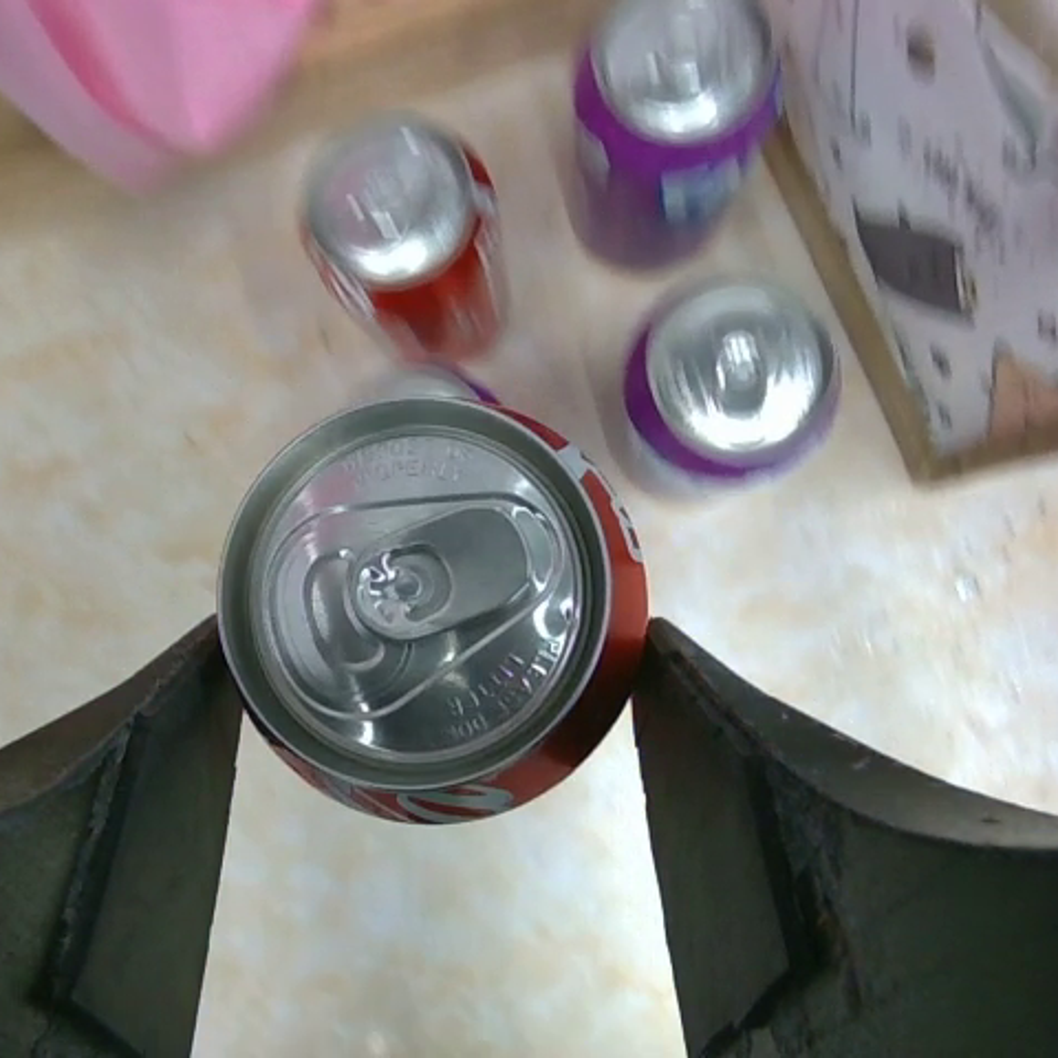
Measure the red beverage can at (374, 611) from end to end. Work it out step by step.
Actual size ≈ 6.3 cm
Endpoints: (221, 611), (646, 611)
Size in pixels = 646 − 221 = 425 px
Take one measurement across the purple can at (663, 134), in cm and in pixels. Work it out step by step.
Actual size ≈ 6.0 cm
Endpoints: (576, 134), (768, 134)
Size in pixels = 768 − 576 = 192 px
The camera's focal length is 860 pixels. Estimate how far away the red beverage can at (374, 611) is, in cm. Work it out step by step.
Distance from the camera = focal length × actual size / size in pixels = 860 × 6.3 / 425 = 12.7 cm
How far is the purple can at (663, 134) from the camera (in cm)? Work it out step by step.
Distance from the camera = focal length × actual size / size in pixels = 860 × 6.0 / 192 = 26.9 cm
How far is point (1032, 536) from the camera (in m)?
0.34
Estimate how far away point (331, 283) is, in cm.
28.1
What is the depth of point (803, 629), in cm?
35.4
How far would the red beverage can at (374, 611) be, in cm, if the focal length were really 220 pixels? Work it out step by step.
Distance from the camera = focal length × actual size / size in pixels = 220 × 6.3 / 425 = 3.3 cm
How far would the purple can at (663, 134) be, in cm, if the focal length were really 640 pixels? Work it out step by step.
Distance from the camera = focal length × actual size / size in pixels = 640 × 6.0 / 192 = 20.0 cm
